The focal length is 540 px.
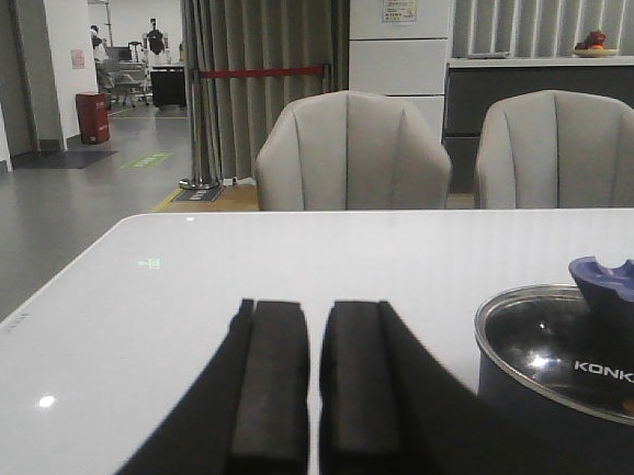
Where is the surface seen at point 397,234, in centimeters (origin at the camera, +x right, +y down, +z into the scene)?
(12.4, -0.5, 82.5)

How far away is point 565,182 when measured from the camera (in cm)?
136.7

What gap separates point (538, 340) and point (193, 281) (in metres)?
0.426

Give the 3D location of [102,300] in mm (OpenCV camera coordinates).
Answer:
(-236, 68, 598)

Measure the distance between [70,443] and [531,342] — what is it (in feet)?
1.092

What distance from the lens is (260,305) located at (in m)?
0.109

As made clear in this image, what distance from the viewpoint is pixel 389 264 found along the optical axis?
715 mm

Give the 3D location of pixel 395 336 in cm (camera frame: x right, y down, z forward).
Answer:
(1.5, 1.8, 10.1)

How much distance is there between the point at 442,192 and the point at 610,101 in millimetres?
493

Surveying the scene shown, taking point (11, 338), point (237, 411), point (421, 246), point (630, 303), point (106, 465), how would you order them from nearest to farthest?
point (237, 411)
point (630, 303)
point (106, 465)
point (11, 338)
point (421, 246)

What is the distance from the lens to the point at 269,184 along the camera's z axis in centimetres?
130.0

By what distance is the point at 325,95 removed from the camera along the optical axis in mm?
1405

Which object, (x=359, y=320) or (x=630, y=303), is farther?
(x=630, y=303)

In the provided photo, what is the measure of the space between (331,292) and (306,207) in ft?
2.520

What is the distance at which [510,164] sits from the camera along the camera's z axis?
1.325 metres

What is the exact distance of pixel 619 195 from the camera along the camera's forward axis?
4.327 ft

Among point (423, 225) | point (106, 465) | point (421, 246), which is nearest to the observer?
point (106, 465)

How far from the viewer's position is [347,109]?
1.408 meters

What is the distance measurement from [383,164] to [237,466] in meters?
1.333

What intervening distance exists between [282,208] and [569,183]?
727 mm

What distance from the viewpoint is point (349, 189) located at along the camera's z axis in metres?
1.419

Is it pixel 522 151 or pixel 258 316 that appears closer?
pixel 258 316

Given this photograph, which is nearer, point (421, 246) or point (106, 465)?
point (106, 465)
